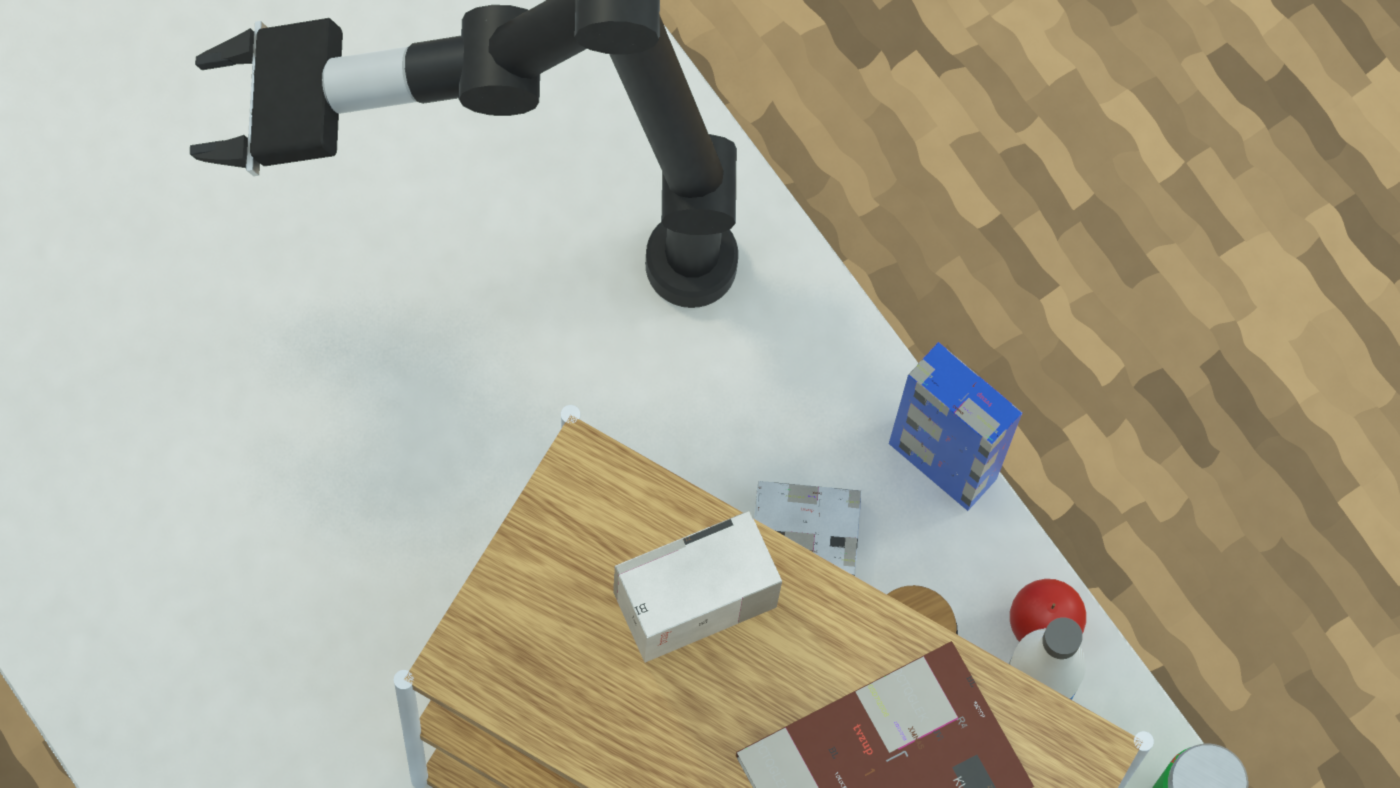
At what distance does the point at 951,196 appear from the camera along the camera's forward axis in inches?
158.54

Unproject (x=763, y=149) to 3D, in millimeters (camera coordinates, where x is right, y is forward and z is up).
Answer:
(68, 4036, 262)

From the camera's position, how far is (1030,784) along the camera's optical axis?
2804mm

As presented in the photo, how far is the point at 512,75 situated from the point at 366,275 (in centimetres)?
48.6

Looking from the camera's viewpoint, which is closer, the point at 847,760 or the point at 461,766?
the point at 847,760

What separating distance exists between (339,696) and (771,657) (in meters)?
0.497

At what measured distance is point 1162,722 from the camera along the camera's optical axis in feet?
10.504

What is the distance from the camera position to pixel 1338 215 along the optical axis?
13.242 feet

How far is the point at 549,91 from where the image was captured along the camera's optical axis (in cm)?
336.1

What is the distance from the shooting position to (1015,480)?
3931 mm

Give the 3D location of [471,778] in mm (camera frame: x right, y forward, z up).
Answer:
(-191, 3149, -321)

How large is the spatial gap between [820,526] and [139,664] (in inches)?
23.17

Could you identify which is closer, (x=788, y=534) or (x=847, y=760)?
(x=847, y=760)

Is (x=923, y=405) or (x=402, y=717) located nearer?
(x=402, y=717)

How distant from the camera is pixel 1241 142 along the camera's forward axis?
405.8cm

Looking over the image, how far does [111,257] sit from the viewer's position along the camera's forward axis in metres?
3.297

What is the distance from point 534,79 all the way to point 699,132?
0.177 metres
